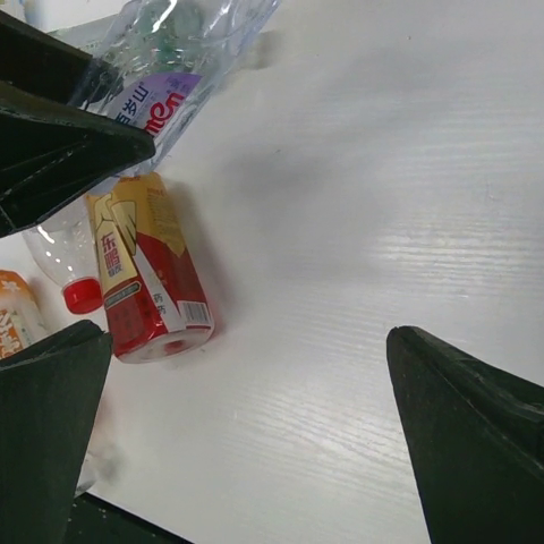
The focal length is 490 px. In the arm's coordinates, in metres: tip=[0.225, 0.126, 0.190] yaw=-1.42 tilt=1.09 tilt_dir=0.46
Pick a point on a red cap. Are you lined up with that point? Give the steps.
Red cap: pixel (83, 291)
Going straight down, the gripper lands at: (401, 332)
Gap right in the picture ~ -0.246 m
Gap up in the picture ~ 0.033 m
Picture right, in the arm's axes = (cos(yaw), sin(yaw)) = (cos(-1.42), sin(-1.42)) = (0.150, -0.989)
Picture up, in the arm's axes = (-sin(yaw), cos(yaw)) = (0.989, 0.150)
Move = gap right * picture right + gap up * picture up = -0.246 * (0.150, -0.989) + 0.033 * (0.989, 0.150) = (-0.004, 0.248) m
Target = tip + move = (0.225, 0.126) + (-0.004, 0.248) = (0.221, 0.374) m
Distance to move = sqrt((-0.004)**2 + 0.248**2) = 0.248 m
Lined up (within 0.02 m)? 0.248 >= 0.02, so no
